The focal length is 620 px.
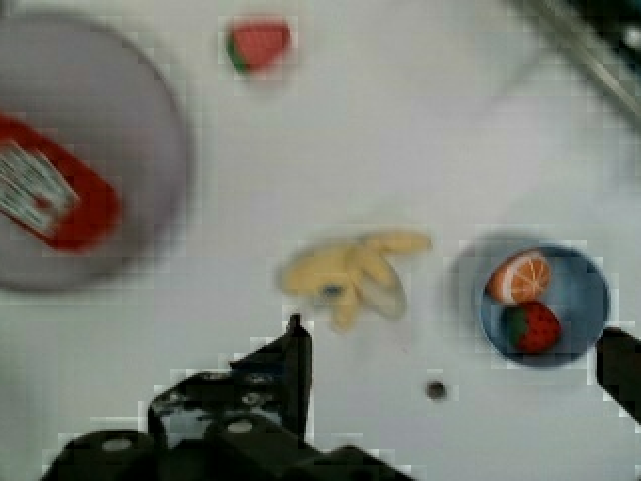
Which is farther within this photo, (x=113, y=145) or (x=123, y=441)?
(x=113, y=145)

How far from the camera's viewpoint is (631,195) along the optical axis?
0.543 m

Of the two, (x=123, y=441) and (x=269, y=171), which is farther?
(x=269, y=171)

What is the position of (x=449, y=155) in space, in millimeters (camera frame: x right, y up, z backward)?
(116, 77, -554)

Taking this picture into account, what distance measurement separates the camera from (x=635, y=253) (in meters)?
0.541

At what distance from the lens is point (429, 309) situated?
543 mm

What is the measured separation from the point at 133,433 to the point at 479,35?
53.2cm

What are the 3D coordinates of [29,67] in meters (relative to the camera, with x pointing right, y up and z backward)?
(-0.232, 0.138, -0.496)

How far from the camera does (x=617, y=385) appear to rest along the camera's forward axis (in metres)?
0.154

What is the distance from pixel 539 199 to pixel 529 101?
0.290ft

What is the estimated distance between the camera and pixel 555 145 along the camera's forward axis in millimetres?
547

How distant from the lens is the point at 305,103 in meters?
0.552

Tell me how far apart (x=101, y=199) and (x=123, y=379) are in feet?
0.533

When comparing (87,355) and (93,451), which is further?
(87,355)

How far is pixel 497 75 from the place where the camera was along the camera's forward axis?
21.77 inches

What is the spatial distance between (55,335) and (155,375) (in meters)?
0.094

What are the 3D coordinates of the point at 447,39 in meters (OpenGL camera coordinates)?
(0.115, 0.182, -0.555)

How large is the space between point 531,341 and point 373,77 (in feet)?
0.881

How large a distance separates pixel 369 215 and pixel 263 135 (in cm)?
11.8

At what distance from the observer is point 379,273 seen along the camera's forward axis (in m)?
0.538

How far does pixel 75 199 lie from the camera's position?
18.79 inches
